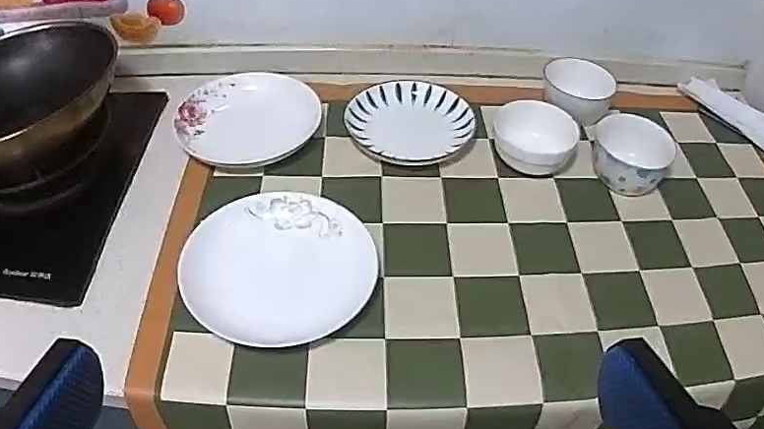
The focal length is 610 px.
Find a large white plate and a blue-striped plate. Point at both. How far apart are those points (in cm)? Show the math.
Large white plate: pixel (279, 269), depth ≈ 65.6 cm
Blue-striped plate: pixel (413, 122), depth ≈ 85.2 cm
Gap across the image ≈ 24.3 cm
Depth gap = 85.2 − 65.6 = 19.6 cm
Distance = √(gap across the image² + depth gap²) = √(24.3² + 19.6²) = 31.2 cm
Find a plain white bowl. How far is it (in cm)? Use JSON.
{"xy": [535, 137], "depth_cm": 76.7}
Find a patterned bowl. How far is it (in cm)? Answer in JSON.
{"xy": [632, 153], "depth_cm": 73.4}
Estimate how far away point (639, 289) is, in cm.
62.1
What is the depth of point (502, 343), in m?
0.578
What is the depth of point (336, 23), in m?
0.909
